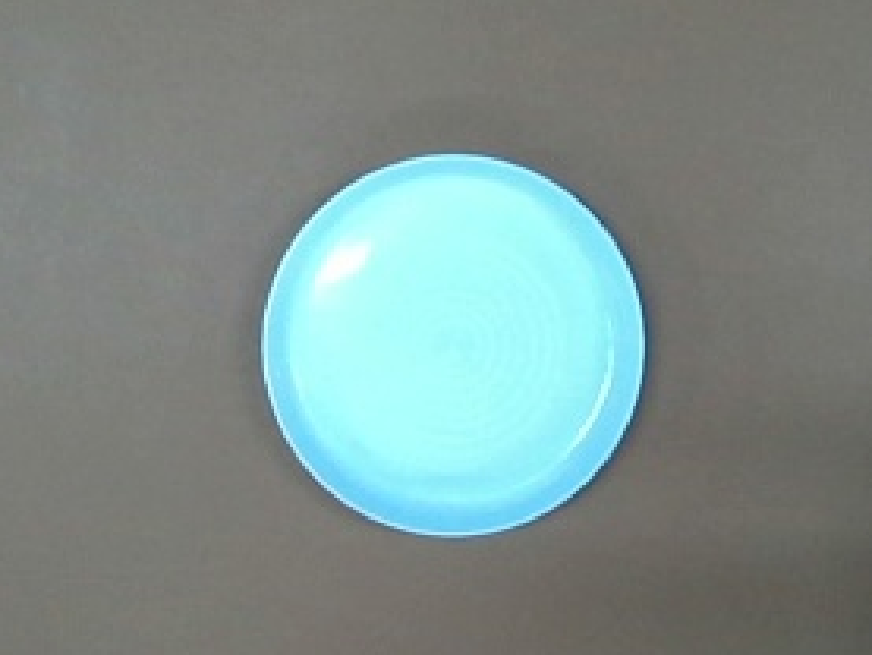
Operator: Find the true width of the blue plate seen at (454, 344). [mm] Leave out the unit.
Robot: 185
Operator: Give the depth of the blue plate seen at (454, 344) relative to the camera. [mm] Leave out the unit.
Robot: 607
